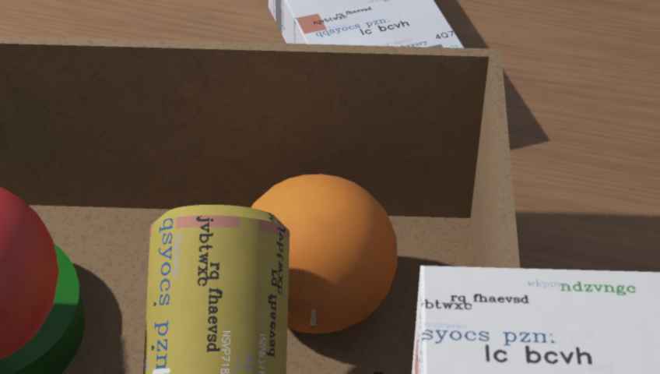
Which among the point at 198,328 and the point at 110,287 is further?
the point at 110,287

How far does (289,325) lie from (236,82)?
128mm

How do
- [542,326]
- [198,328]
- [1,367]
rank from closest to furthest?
1. [542,326]
2. [198,328]
3. [1,367]

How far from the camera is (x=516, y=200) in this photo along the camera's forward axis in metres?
0.773

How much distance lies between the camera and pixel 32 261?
0.554 metres

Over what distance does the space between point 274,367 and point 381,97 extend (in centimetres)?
18.2

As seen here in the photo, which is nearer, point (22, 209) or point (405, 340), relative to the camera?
point (22, 209)

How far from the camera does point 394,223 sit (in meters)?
0.755

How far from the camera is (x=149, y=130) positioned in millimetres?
720

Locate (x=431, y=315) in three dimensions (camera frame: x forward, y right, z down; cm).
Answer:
(32.3, 2.4, 3.1)

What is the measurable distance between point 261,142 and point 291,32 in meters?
0.150

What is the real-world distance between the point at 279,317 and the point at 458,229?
0.197 metres

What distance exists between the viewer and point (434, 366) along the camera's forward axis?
12.29 inches

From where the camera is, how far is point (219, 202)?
29.79 inches

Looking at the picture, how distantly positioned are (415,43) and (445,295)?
506 mm

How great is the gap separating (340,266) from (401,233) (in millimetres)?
111

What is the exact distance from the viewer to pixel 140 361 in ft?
2.247

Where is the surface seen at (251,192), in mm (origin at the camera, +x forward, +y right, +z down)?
(750, -44, 3)

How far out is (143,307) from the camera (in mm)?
710

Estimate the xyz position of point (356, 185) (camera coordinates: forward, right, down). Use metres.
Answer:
(0.675, 0.014, -0.001)

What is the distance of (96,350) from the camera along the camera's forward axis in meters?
0.690

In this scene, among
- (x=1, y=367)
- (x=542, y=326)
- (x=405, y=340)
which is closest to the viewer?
(x=542, y=326)
